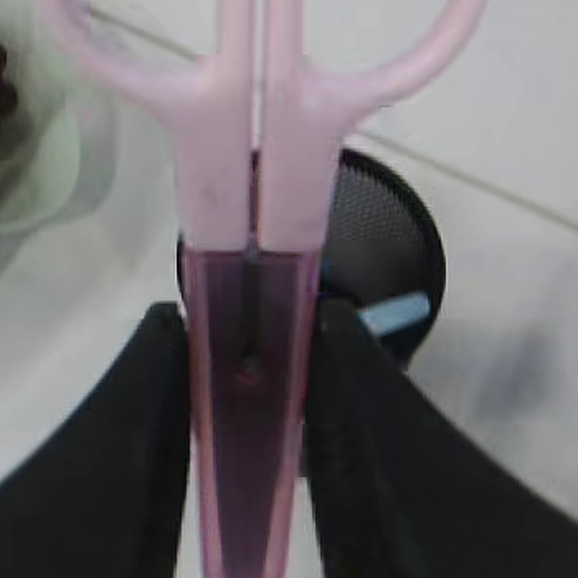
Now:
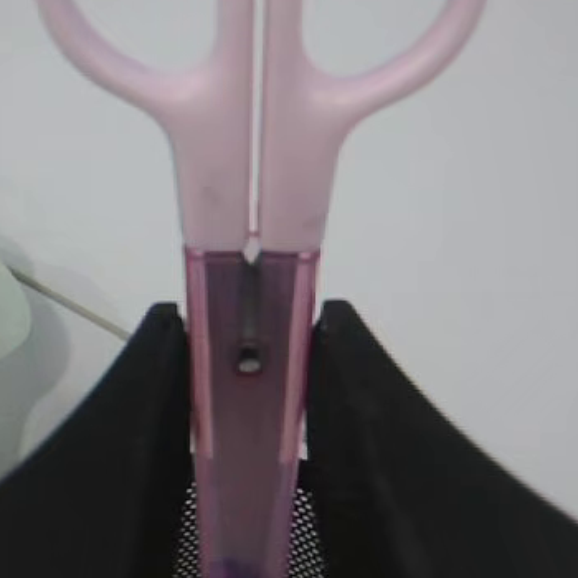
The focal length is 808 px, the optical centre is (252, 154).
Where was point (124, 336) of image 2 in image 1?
[183, 52]
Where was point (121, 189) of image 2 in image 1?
out of view
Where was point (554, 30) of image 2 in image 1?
out of view
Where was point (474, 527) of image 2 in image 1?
on the gripper
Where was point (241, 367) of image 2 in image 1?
moved
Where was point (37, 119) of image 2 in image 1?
out of view
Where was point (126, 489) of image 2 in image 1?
on the gripper
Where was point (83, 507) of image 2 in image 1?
on the gripper
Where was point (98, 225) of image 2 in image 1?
out of view
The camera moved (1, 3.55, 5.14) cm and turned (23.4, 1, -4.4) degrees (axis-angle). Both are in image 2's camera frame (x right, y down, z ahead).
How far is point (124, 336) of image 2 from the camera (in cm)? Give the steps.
Same point in image 1: (183, 52)
Lens distortion: small
With the camera's turn undone = (183, 52) rotated by (-23.4, -1, 4.4) degrees = (161, 383)
Shift in y = 383 − 336 = 47 px
Pixels from centre = 383 − 154 = 229 px
Depth = (focal length × move down − pixels from centre × move ahead) / shift = (808 × 3.55 − 229 × 5.14) / 47 = (2868.4 − 1177.06) / 47 = 1691.34 / 47 = 36.0 cm
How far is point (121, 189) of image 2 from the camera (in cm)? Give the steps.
Same point in image 1: out of view, so can't triangulate
Estimated depth ≈ 44.4 cm
